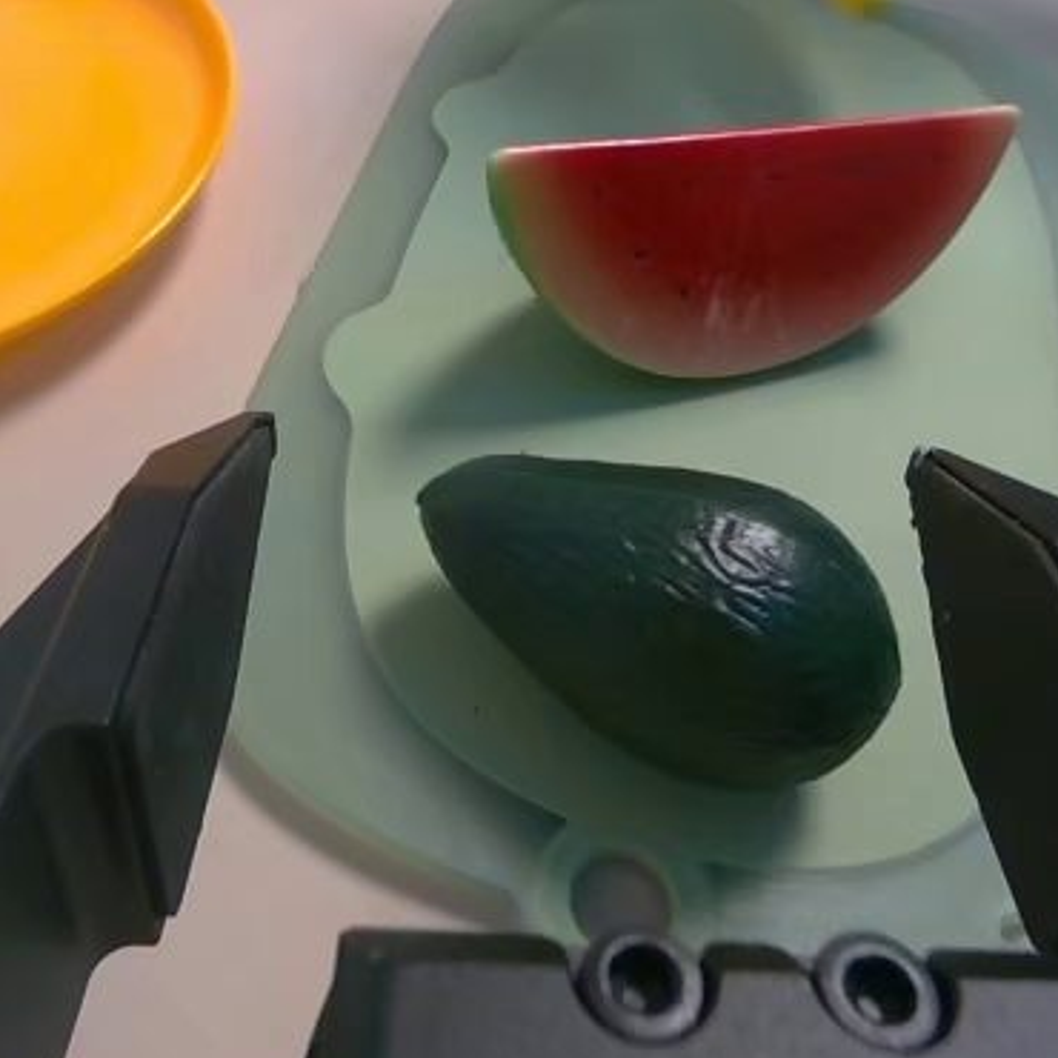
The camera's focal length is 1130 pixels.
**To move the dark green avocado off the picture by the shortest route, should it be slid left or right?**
right

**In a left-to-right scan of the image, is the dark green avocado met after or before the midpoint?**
after

